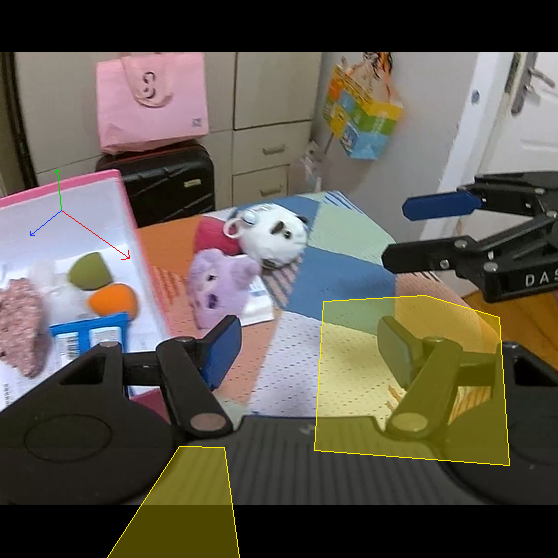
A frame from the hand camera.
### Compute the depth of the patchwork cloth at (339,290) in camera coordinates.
40.3 cm from the camera.

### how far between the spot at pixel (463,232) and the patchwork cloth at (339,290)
Approximately 75.0 cm.

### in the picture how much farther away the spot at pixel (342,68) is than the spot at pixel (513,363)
The spot at pixel (342,68) sits 79.1 cm further back.

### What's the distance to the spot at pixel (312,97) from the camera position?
I'd say 116.0 cm.

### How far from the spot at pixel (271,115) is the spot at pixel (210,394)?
121.7 cm or so.

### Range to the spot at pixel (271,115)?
It's roughly 113.2 cm from the lens.

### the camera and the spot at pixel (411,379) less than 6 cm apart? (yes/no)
no

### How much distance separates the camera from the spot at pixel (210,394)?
It's about 7.8 cm away.

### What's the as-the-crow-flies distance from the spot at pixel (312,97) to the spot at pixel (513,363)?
My estimate is 128.9 cm.

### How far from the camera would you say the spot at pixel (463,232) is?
It's roughly 94.7 cm from the lens.

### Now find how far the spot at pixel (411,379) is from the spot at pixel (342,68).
It's about 101.1 cm.

